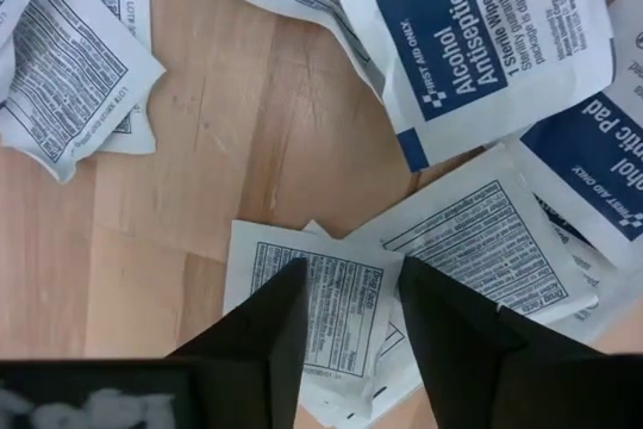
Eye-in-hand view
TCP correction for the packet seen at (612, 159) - Right 6 centimetres, up 4 centimetres
